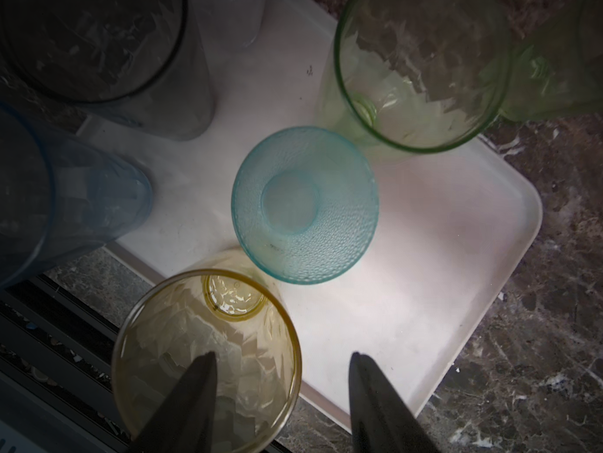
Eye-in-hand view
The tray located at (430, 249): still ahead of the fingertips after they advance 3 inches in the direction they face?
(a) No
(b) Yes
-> b
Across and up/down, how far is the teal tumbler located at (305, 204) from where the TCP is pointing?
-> 0.5 inches to the right, 0.7 inches up
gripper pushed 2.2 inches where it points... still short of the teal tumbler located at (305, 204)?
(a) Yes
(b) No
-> a
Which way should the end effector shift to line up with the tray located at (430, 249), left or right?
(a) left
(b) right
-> b
